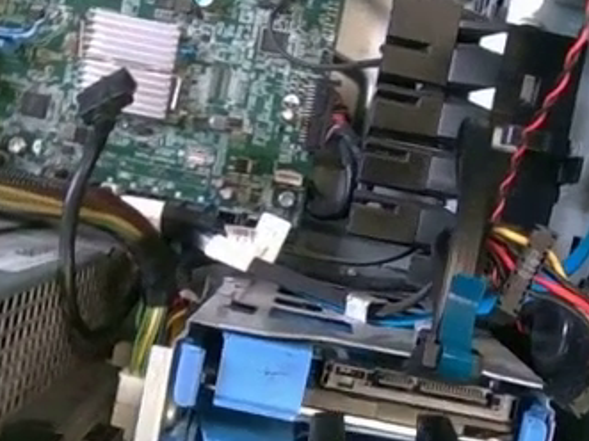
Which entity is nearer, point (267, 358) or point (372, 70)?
point (267, 358)

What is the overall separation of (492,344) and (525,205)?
0.05 meters

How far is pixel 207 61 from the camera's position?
34.3cm

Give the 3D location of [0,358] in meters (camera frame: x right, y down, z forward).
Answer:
(-0.094, 0.044, 0.228)

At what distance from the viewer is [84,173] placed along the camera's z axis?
0.861 feet

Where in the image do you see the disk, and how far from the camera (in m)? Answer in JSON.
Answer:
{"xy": [399, 392], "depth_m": 0.212}

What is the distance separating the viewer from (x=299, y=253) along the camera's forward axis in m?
0.29

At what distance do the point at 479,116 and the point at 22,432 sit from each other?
0.648ft

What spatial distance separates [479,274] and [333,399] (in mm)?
67

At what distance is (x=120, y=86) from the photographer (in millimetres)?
288

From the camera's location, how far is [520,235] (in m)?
0.18

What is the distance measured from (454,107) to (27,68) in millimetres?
208

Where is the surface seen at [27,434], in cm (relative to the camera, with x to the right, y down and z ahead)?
(-9.1, 7.3, 24.1)

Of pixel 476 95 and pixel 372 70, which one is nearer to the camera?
pixel 476 95

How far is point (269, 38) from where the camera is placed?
0.34 meters

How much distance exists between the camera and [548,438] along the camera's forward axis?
8.10 inches

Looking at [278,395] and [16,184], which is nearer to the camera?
[278,395]

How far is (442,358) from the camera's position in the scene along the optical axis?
14.9 centimetres
